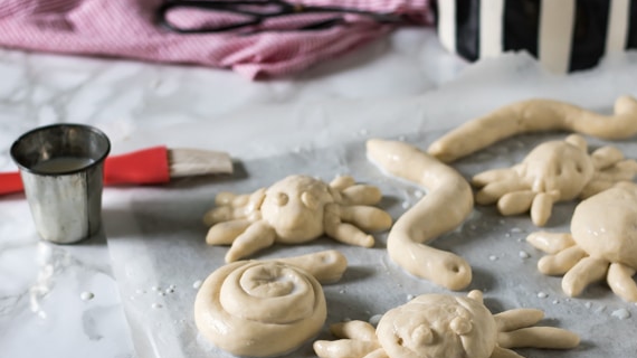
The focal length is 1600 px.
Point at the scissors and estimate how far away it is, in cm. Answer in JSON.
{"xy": [249, 7], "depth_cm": 116.3}
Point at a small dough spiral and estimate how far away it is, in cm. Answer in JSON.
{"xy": [260, 307], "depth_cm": 83.5}
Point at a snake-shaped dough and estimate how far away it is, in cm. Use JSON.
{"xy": [541, 121], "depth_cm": 102.0}
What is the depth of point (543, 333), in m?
0.840
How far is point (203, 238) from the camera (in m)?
0.928
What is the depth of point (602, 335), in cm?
85.3
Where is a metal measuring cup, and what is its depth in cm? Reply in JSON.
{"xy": [63, 179], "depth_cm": 89.6}
